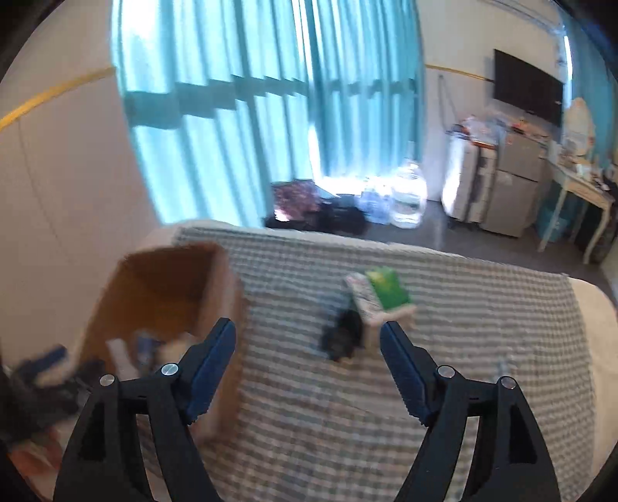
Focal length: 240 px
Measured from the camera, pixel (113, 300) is 30.6 cm away.
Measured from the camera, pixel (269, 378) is 31.7 cm away.
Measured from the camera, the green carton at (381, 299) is 31.4 cm away.
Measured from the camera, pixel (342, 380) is 30.7 cm away.
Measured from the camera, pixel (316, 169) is 205.0 cm away.
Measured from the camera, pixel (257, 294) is 43.4 cm away.
